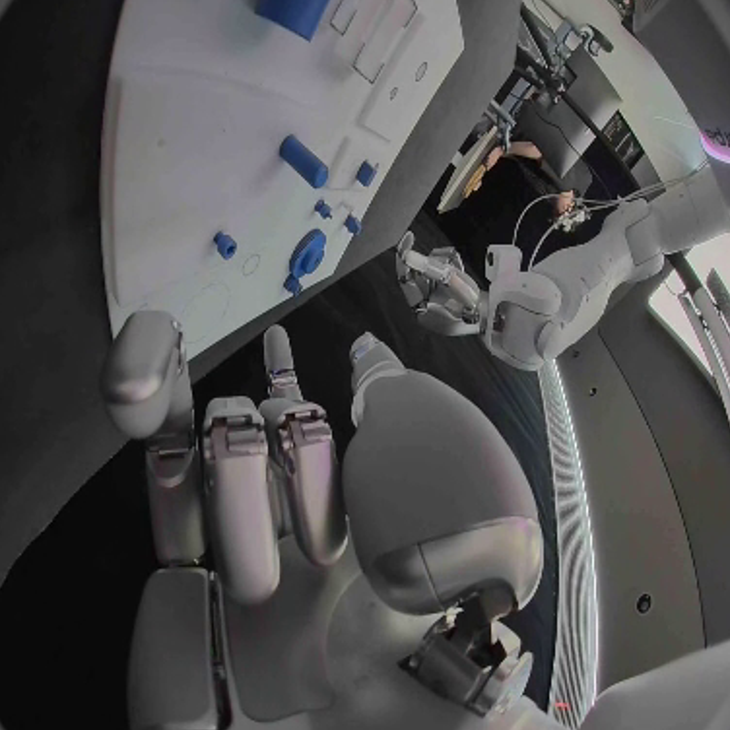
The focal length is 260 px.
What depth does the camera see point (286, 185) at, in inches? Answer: 8 in, roughly.
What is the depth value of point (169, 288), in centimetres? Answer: That's 16 cm.
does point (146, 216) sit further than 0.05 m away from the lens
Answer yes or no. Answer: yes
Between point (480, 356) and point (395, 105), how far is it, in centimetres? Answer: Close to 168 cm.
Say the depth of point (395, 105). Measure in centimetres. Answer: Close to 24 cm.
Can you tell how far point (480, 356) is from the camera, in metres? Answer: Close to 1.73 m.
